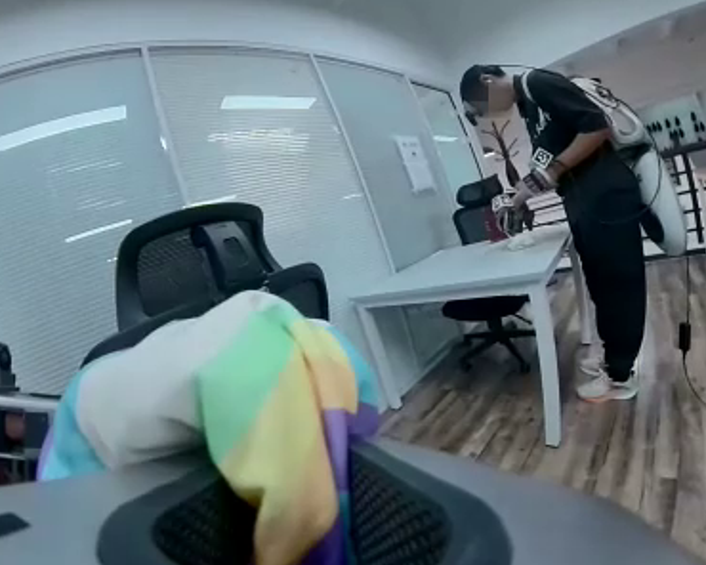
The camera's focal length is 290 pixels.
Find the distance between the spot at <447, 83> and the camera. -> 280.2 cm
What distance is there between the spot at <62, 317> and the spot at <292, 71>? -> 179.2 cm
Please tell me whether the spot at <292, 71> or the spot at <239, 214> is farther from the camera. -> the spot at <292, 71>
which one is more distant the chair at <201, 251> or the spot at <304, 270> -> the spot at <304, 270>
What's farther from the viewpoint: the spot at <62, 317> or the spot at <107, 172>? -> the spot at <107, 172>
